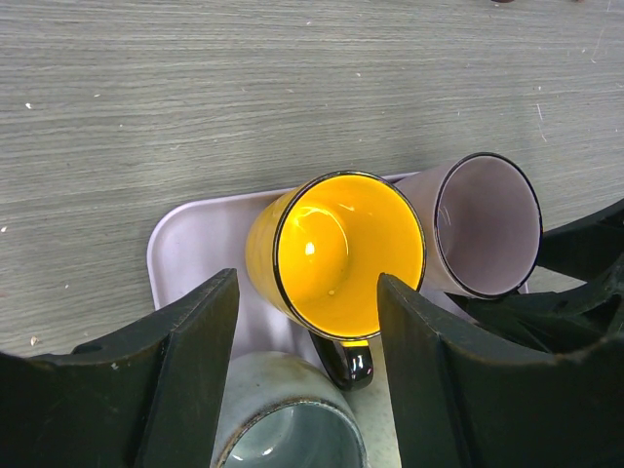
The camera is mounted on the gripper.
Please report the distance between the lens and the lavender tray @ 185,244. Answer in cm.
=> 24.6 centimeters
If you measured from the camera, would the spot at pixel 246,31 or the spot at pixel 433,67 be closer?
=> The spot at pixel 246,31
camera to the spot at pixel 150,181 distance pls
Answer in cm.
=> 24.2 centimeters
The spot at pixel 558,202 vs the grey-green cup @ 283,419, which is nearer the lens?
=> The grey-green cup @ 283,419
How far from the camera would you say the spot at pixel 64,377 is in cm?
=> 4.6 centimeters
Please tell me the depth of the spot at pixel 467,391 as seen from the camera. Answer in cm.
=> 6.3 centimeters
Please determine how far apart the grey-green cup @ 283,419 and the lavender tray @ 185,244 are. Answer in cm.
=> 12.8 centimeters
